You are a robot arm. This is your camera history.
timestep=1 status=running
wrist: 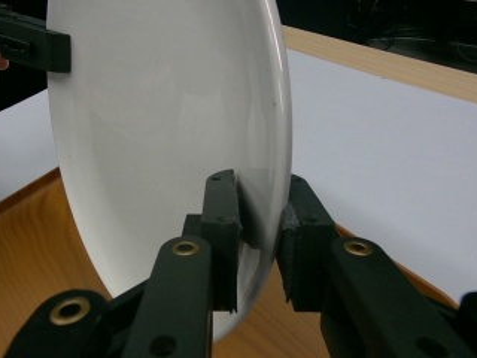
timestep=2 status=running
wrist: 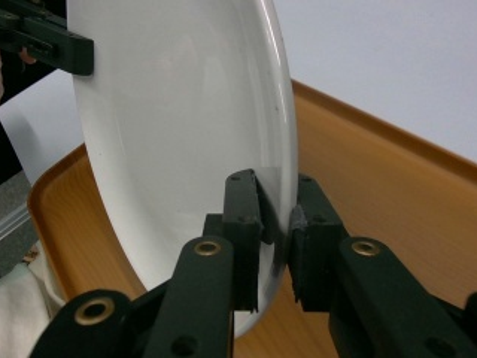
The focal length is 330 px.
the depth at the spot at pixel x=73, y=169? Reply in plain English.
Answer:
From where the picture was taken, the spot at pixel x=73, y=169 is about 14 inches away.
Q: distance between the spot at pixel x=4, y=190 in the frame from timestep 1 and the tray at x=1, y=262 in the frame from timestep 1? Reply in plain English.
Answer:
The estimated distance from the tray at x=1, y=262 in the frame from timestep 1 to the spot at pixel x=4, y=190 in the frame from timestep 1 is 4 inches.
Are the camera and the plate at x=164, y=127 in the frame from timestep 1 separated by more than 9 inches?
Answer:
no
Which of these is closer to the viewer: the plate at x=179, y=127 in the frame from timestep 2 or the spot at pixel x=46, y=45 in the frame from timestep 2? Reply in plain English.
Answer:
From the camera's viewpoint, the closer of the plate at x=179, y=127 in the frame from timestep 2 and the spot at pixel x=46, y=45 in the frame from timestep 2 is the plate at x=179, y=127 in the frame from timestep 2.
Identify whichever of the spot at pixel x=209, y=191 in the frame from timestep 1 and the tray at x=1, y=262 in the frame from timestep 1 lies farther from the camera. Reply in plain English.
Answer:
Comparing how far the spot at pixel x=209, y=191 in the frame from timestep 1 and the tray at x=1, y=262 in the frame from timestep 1 are from the camera, the farther is the tray at x=1, y=262 in the frame from timestep 1.
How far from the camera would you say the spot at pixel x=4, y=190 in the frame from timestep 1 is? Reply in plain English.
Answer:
From the lens, the spot at pixel x=4, y=190 in the frame from timestep 1 is about 14 inches away.
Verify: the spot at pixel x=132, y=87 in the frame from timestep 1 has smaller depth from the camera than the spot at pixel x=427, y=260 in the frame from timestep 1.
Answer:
yes
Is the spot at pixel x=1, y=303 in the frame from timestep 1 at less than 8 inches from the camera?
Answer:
no
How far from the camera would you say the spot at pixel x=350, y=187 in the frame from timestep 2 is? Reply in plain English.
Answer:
Judging by eye, the spot at pixel x=350, y=187 in the frame from timestep 2 is 9 inches from the camera.
